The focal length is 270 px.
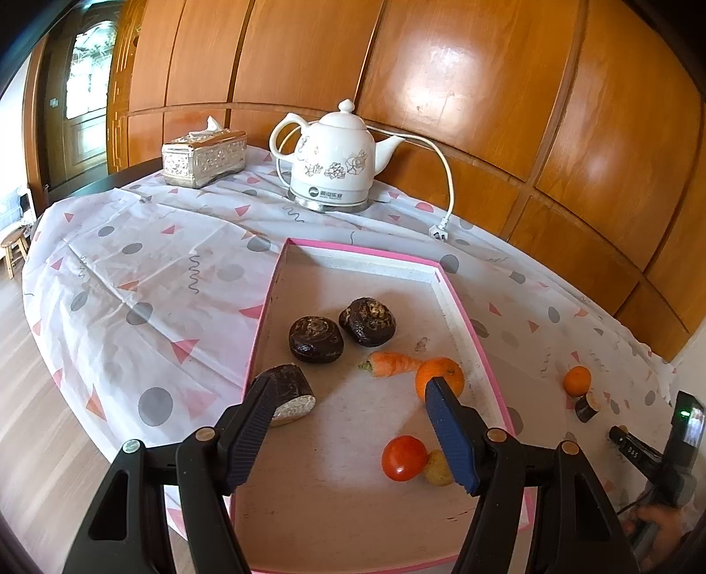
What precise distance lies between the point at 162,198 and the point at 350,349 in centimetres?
43.9

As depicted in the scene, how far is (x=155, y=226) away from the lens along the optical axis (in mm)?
311

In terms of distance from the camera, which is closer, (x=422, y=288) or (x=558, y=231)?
(x=422, y=288)

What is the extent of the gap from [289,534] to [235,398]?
0.099m

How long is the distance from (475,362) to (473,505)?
125mm

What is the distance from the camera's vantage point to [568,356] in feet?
1.011

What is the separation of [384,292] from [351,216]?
0.173m

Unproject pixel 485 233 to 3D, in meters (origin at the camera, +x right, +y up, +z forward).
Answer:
(0.266, 0.145, 0.473)

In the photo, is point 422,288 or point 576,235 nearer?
point 422,288

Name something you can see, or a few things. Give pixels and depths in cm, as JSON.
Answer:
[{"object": "tomato", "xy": [403, 458], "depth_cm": 14.2}, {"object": "small carrot", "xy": [392, 363], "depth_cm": 20.1}, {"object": "white electric kettle", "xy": [330, 164], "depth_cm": 38.0}, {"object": "pink-rimmed tray", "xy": [454, 326], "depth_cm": 26.6}, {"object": "silver tissue box", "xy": [204, 156], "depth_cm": 40.4}, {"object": "small yellowish fruit", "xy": [437, 470], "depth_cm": 13.8}]

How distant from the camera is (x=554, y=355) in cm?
29.9

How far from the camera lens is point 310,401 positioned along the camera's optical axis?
0.514 ft

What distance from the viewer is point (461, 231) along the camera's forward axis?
1.574 feet

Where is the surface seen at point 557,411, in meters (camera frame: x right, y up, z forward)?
(0.234, -0.118, 0.223)

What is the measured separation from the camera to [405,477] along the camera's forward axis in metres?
0.138

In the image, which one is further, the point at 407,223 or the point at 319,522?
the point at 407,223

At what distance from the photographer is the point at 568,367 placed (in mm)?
290

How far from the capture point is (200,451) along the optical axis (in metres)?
0.062
